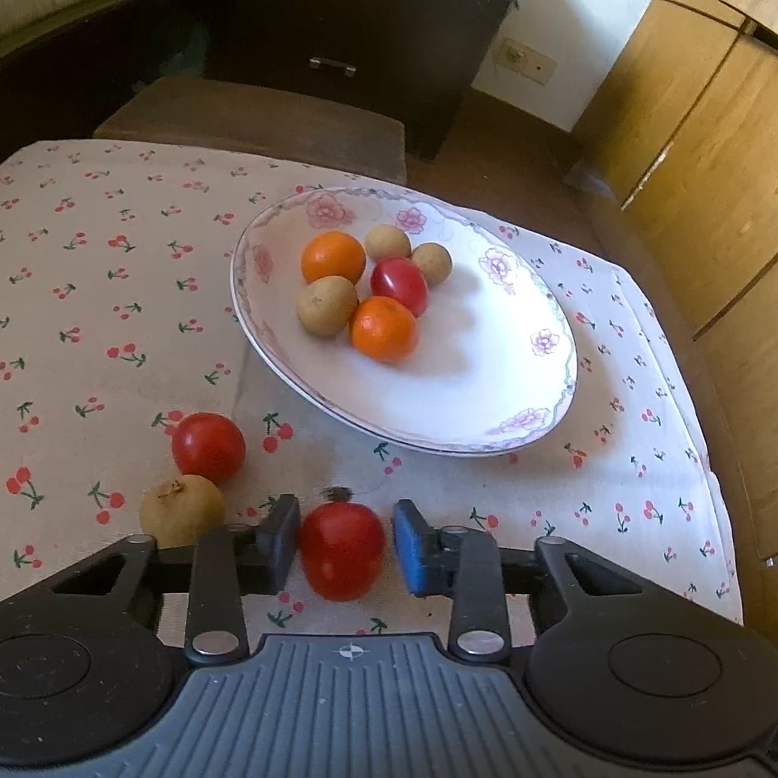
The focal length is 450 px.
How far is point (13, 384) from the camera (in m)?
0.160
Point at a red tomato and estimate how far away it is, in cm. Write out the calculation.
Position in the image: (342, 559)
Endpoints: (310, 586), (372, 510)
Span in the image = √((372 − 310)² + (586 − 510)²) = 98 px
Real span ≈ 3.2 cm
Distance from the camera = focal length × real span / span in the image = 450 × 3.2 / 98 = 14.7 cm
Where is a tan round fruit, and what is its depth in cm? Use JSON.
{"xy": [182, 510], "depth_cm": 13.6}
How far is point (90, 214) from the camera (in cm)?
23.2
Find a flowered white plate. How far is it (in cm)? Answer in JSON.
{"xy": [532, 433], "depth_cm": 18.4}
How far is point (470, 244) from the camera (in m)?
0.270
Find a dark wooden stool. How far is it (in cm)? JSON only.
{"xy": [249, 114], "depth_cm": 34.2}
